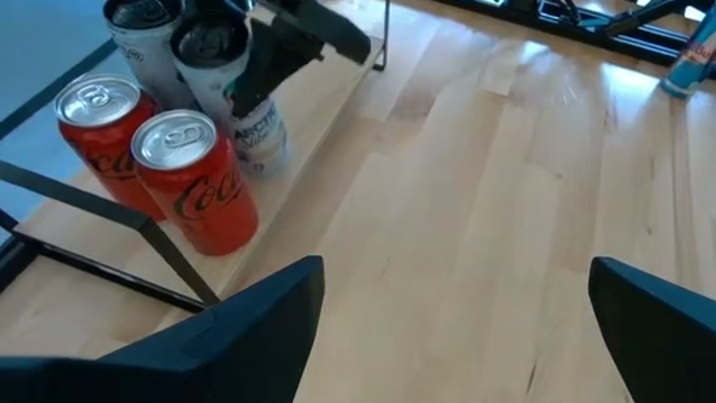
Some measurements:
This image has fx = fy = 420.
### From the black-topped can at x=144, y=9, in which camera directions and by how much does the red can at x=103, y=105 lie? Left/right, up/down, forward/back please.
1.9 centimeters to the left, 7.6 centimeters down and 1.6 centimeters back.

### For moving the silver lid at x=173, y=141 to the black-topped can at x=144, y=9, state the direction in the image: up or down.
Up.

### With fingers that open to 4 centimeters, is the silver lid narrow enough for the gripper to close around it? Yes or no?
No.

